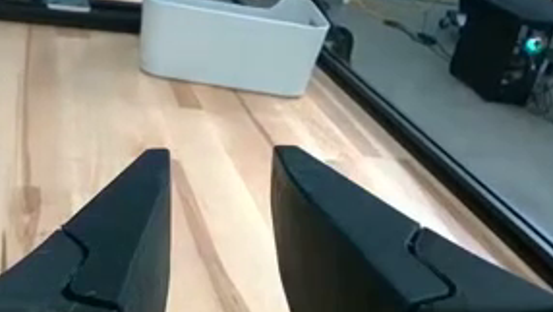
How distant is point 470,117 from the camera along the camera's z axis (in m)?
3.406

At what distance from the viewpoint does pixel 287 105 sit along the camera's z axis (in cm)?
65.5

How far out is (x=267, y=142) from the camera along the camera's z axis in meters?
0.569

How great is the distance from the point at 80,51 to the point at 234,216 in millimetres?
313

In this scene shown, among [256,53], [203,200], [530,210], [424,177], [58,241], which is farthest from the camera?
[530,210]

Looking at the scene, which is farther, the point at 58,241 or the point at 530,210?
the point at 530,210

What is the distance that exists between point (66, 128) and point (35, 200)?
4.28 inches

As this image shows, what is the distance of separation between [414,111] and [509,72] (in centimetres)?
67.2

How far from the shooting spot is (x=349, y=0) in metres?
4.793

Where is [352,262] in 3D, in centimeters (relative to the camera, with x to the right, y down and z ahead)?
(0.8, 1.2, 7.5)

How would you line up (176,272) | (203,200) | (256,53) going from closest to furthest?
(176,272)
(203,200)
(256,53)

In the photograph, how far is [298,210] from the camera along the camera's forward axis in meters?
0.092

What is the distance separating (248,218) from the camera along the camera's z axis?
17.78 inches

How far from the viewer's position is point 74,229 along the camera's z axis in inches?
2.89

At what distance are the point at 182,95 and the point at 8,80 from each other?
167 mm

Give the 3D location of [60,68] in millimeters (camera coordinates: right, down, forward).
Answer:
(-214, -86, 598)

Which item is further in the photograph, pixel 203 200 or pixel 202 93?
pixel 202 93

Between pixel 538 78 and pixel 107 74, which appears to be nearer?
pixel 107 74

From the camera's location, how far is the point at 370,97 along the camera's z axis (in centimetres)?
70.1

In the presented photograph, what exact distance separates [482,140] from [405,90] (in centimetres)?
57.0

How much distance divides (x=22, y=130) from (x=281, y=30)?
10.87 inches

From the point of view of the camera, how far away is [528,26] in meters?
3.486

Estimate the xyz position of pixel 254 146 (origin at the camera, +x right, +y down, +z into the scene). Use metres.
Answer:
(-0.021, -0.009, 0.554)
